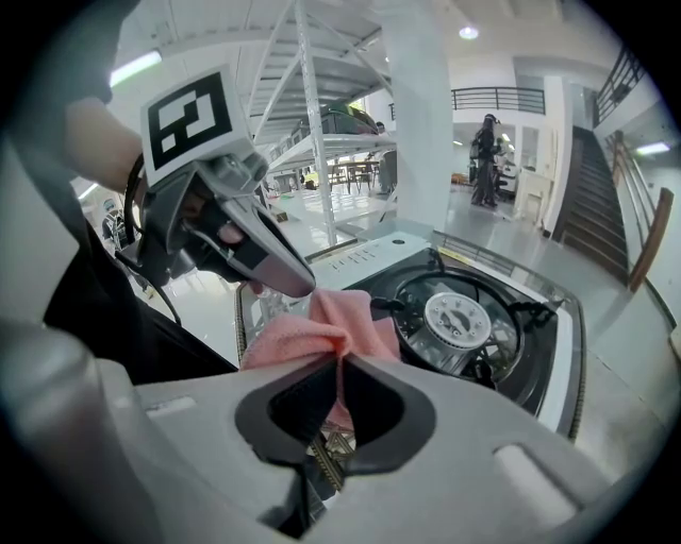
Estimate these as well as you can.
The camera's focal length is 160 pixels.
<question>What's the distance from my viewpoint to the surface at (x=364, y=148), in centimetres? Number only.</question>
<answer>101</answer>
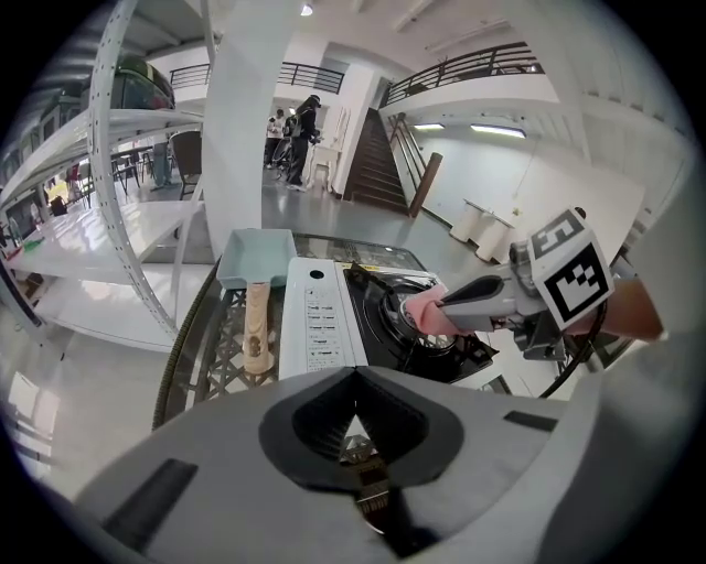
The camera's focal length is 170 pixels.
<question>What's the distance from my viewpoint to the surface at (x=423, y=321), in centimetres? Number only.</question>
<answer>20</answer>
